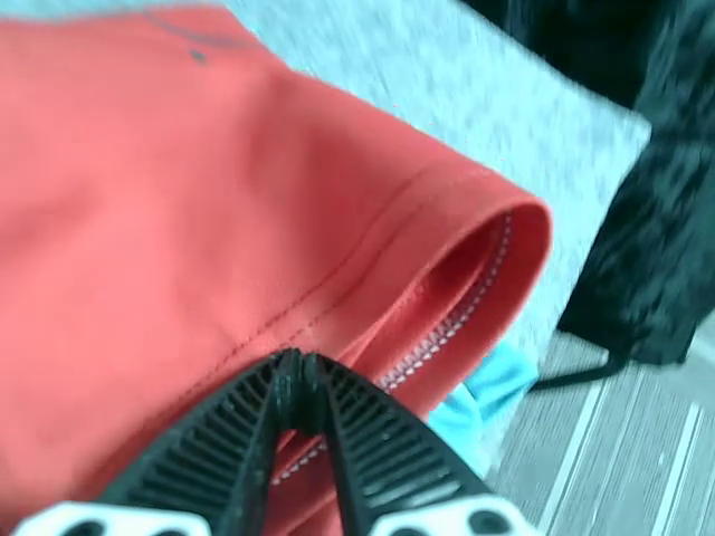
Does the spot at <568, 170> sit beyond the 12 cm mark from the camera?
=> yes
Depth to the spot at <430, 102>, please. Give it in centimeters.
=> 27.3 cm
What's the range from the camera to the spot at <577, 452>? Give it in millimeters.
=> 952 mm
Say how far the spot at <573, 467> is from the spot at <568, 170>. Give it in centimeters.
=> 83.1 cm
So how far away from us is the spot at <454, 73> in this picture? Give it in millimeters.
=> 281 mm
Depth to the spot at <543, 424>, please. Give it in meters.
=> 0.949 m
